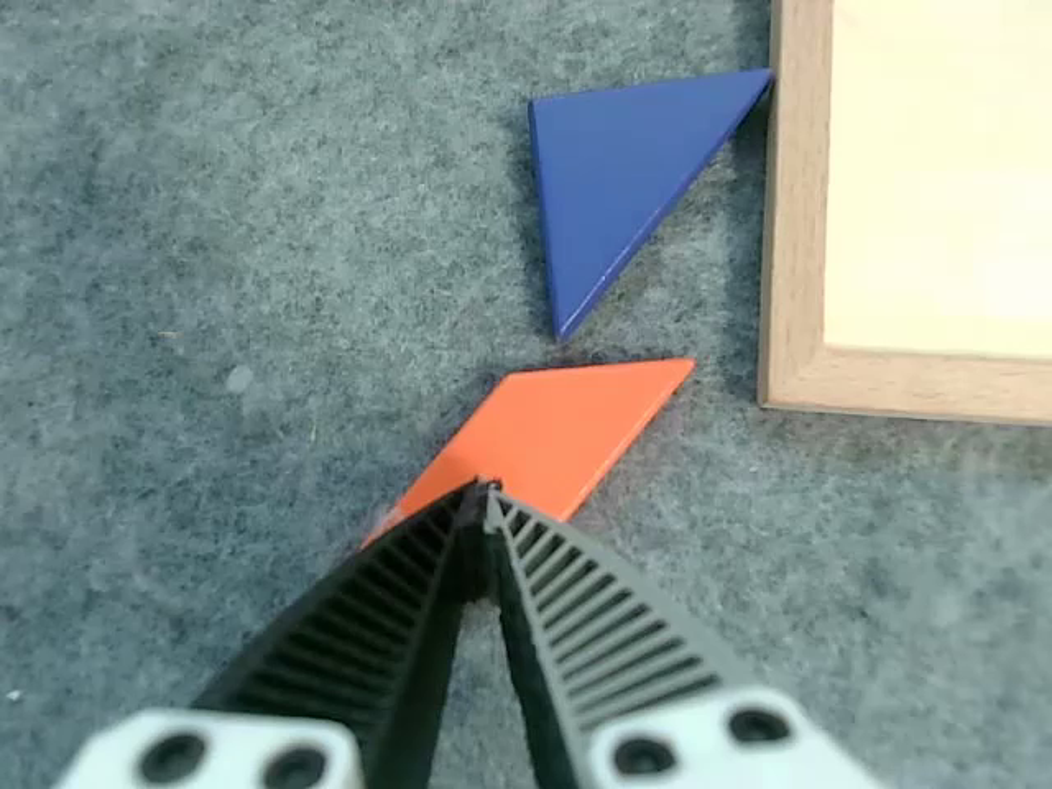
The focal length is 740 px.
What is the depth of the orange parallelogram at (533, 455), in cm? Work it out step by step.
Actual span: about 2.5 cm
Edge pixels: (478, 408), (584, 499)
Span in pixels = sqrt((584 - 478)^2 + (499 - 408)^2) = 140 px
Distance from the camera = focal length * actual span / span in pixels = 740 * 2.5 / 140 = 13.2 cm
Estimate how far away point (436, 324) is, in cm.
14.7
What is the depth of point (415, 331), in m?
0.147
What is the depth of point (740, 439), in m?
0.137
